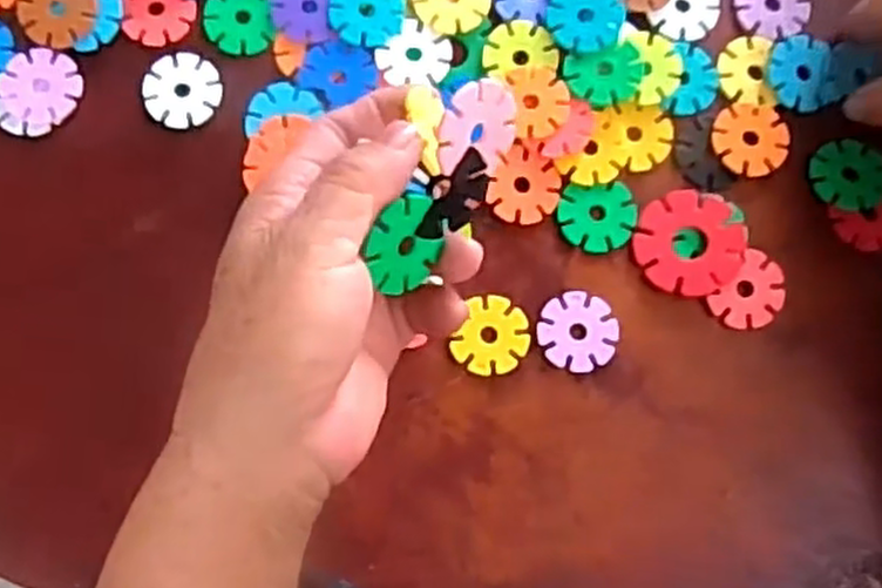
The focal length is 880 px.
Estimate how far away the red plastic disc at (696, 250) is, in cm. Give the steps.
Edges: (630, 244), (748, 243)
Physical span ≈ 4.8 cm
Span in the image = √((748 - 630)² + (244 - 243)²) = 118 px
Distance = focal length × physical span / span in the image = 880 × 4.8 / 118 = 35.8 cm
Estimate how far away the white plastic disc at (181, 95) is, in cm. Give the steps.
Edges: (140, 90), (223, 90)
Physical span ≈ 3.4 cm
Span in the image = 223 - 140 = 83 px
Distance = focal length × physical span / span in the image = 880 × 3.4 / 83 = 36.0 cm
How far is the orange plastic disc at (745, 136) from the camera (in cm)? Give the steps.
Edges: (710, 140), (790, 140)
Physical span ≈ 3.3 cm
Span in the image = 790 - 710 = 80 px
Distance = focal length × physical span / span in the image = 880 × 3.3 / 80 = 36.3 cm
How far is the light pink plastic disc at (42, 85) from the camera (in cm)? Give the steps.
Edges: (0, 90), (83, 90)
Physical span ≈ 3.8 cm
Span in the image = 83 - 0 = 83 px
Distance = focal length × physical span / span in the image = 880 × 3.8 / 83 = 40.3 cm
